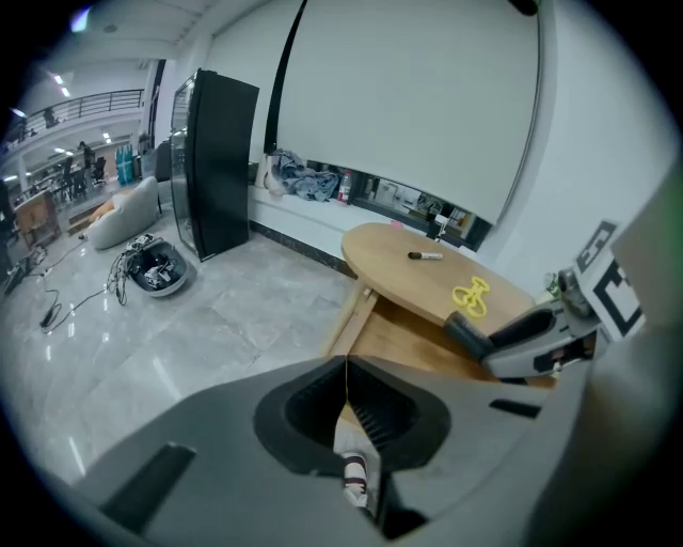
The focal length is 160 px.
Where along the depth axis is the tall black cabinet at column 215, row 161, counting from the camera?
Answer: 0.623 metres
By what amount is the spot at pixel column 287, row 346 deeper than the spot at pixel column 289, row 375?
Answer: 0.499 metres
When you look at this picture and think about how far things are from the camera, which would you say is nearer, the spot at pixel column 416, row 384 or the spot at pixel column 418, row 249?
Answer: the spot at pixel column 416, row 384
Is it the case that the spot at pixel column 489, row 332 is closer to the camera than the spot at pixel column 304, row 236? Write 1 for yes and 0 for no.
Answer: 1
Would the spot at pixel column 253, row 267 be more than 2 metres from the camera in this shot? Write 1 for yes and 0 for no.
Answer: 0
